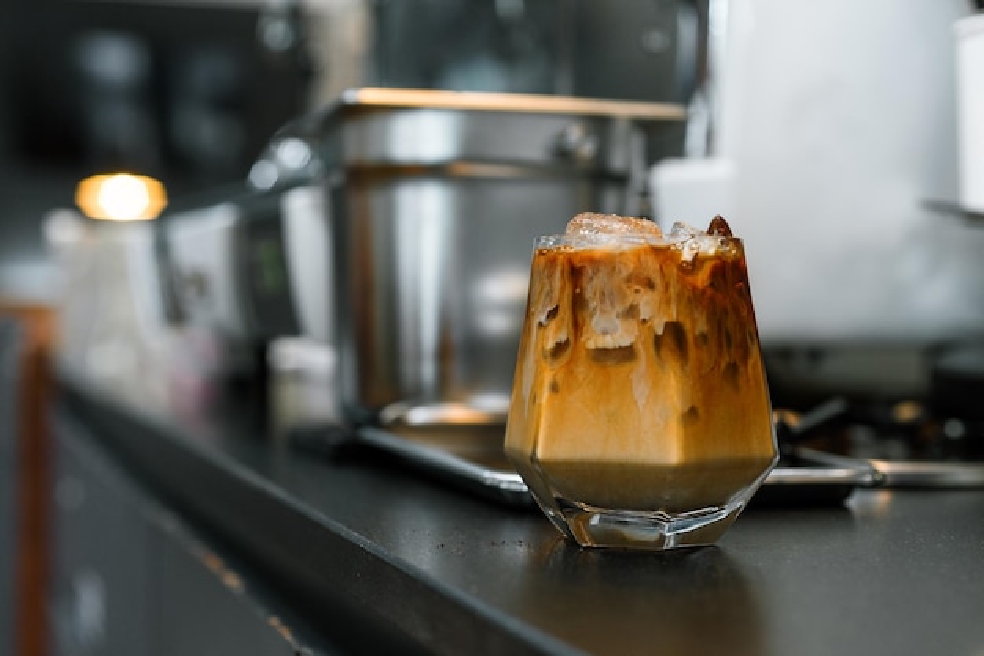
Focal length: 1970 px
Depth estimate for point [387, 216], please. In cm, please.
94.0cm.
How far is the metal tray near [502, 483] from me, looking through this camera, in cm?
71.4cm.
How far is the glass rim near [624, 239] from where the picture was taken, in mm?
614mm.
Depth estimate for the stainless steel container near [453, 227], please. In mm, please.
937mm.
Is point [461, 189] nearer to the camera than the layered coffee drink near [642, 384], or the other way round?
The layered coffee drink near [642, 384].
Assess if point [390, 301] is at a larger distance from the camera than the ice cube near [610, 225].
Yes.
